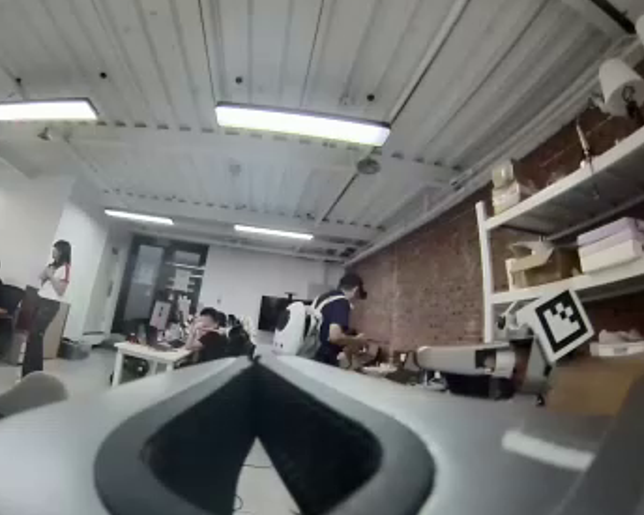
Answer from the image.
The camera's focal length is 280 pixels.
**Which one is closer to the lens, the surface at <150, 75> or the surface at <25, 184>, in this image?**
surface at <150, 75>

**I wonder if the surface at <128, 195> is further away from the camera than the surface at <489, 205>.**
Yes.

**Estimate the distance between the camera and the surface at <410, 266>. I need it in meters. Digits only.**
3.78

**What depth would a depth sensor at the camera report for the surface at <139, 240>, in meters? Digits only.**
4.77

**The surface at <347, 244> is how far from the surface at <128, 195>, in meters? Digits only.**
4.01

